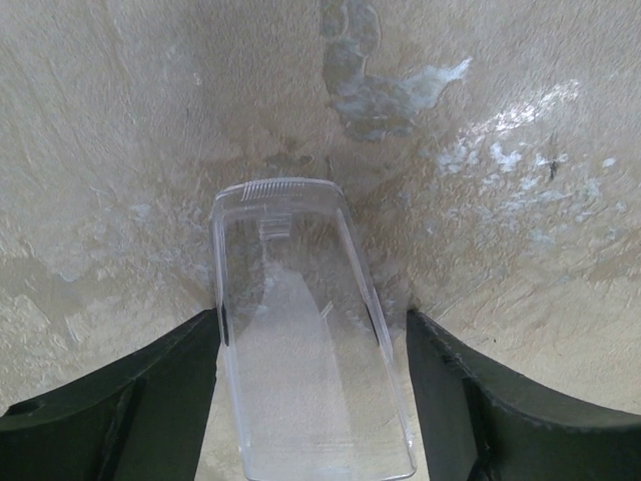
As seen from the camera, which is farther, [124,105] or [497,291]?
[497,291]

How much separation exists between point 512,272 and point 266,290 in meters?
0.080

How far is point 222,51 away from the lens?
0.333ft

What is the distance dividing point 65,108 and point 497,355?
0.523 ft

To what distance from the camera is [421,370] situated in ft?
0.387

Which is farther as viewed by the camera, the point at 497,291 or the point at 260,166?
the point at 497,291

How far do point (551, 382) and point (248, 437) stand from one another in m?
0.134

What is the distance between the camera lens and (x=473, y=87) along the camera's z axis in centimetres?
10.3

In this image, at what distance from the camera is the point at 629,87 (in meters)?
0.100

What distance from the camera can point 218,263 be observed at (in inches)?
5.48

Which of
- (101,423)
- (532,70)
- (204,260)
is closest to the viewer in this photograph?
(101,423)

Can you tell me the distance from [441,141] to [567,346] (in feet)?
0.318

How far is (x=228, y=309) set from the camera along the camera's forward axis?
0.493ft

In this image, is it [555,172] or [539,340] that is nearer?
[555,172]

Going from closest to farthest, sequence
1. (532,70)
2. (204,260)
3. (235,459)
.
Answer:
(532,70) → (204,260) → (235,459)

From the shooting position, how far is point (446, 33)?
0.315 ft

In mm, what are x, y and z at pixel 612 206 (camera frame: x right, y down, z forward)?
(83, -10, 119)

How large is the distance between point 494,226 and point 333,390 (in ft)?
0.308

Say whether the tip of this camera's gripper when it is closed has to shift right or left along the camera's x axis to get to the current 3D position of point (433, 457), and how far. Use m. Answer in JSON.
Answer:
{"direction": "right", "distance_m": 0.031}

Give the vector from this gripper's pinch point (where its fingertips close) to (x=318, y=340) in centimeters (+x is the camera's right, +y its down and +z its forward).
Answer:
(0.2, 1.1, 0.9)

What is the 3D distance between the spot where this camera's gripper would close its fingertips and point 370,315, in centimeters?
2.0

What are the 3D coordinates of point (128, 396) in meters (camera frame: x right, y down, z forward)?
(-0.035, 0.028, 0.079)

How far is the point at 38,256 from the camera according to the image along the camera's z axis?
0.142 m

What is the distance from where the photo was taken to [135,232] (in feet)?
0.440

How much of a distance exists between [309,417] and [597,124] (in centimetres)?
15.3

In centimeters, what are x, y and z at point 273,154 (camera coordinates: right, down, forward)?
(-1.2, -2.3, 11.6)

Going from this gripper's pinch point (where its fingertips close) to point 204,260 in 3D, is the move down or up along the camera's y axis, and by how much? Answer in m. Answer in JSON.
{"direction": "up", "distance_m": 0.019}
